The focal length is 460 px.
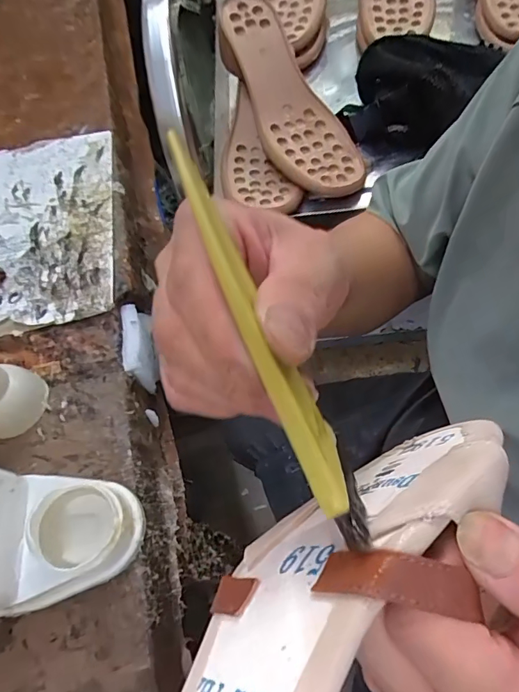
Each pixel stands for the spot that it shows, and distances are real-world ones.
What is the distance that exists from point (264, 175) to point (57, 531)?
1.340 feet

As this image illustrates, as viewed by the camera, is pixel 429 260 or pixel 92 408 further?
pixel 92 408

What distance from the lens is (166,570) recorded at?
0.430 meters

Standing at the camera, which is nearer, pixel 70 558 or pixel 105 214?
pixel 70 558

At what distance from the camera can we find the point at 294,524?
6.50 inches

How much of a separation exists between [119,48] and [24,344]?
2.204ft

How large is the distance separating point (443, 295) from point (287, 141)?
0.900 ft

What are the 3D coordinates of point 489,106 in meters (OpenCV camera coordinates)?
(0.145, -0.146, 0.285)

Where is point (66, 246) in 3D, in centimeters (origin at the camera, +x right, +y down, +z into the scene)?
(-21.9, -10.9, 57.8)

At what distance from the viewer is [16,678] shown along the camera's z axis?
0.366 meters

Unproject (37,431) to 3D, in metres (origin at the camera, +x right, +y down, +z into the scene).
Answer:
(-0.210, 0.088, 0.466)

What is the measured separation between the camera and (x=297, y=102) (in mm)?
527

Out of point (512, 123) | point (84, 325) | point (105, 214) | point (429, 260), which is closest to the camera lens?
point (512, 123)

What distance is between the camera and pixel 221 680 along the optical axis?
12.0 cm

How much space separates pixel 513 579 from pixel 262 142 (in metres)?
0.502

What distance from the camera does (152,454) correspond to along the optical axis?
49.4cm

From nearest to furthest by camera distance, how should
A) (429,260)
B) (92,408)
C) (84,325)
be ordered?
(429,260), (92,408), (84,325)

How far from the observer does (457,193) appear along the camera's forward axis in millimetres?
305

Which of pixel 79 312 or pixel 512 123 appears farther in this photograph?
pixel 79 312

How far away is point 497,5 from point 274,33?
309 millimetres

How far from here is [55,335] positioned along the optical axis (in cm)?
52.0

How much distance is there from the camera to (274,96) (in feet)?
1.707

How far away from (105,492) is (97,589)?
0.267 feet
